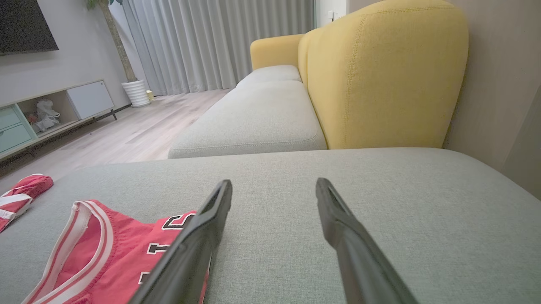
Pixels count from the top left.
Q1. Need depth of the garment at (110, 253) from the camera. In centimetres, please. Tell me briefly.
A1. Looks like 25 centimeters.

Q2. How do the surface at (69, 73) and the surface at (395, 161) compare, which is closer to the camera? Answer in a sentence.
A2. It looks like the surface at (395, 161) is nearer.

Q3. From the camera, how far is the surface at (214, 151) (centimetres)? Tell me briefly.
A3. Depth: 69 centimeters.

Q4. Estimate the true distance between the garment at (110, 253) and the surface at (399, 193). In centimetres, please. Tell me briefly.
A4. Roughly 42 centimeters.

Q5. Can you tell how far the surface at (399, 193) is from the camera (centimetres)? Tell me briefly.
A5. Roughly 33 centimeters.

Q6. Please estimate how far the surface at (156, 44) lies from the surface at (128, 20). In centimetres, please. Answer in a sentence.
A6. My estimate is 55 centimeters.

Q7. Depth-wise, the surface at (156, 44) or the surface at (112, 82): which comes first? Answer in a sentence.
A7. The surface at (112, 82) is nearer.

